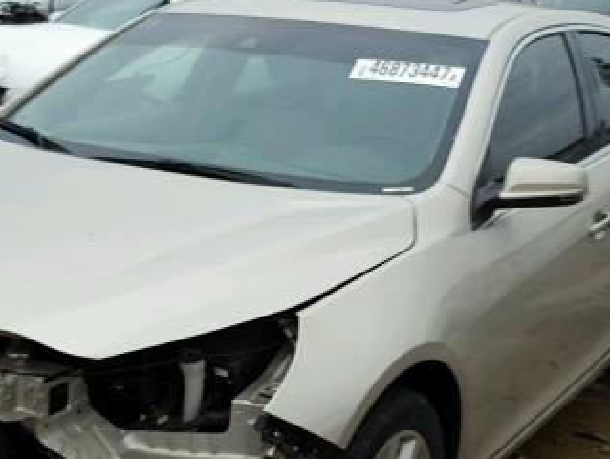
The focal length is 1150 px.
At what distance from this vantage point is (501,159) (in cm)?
362

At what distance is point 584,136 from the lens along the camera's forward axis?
4.29m

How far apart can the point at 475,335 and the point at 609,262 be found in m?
1.24

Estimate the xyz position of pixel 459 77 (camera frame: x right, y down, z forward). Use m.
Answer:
(0.49, -0.48, 3.69)

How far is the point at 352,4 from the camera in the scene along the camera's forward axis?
4.30 meters

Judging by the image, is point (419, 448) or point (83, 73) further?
point (83, 73)

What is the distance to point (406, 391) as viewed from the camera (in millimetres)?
2957

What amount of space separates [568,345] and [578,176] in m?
0.85

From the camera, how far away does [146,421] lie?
264cm

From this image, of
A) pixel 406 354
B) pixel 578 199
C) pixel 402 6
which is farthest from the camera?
pixel 402 6

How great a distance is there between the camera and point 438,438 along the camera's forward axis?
313cm

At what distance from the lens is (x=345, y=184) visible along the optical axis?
11.0 feet

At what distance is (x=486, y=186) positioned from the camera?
3450 millimetres

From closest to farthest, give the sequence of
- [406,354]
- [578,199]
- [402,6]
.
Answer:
[406,354] → [578,199] → [402,6]

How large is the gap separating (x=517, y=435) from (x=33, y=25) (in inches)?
300

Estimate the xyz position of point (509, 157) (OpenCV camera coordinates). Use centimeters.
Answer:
(64, -22, 368)

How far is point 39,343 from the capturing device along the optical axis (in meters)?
2.43

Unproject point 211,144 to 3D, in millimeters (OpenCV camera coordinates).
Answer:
(-297, -269, 3632)

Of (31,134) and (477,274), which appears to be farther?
(31,134)

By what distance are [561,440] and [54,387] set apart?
9.56 feet

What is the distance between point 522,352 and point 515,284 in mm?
251

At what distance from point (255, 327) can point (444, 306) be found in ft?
2.01
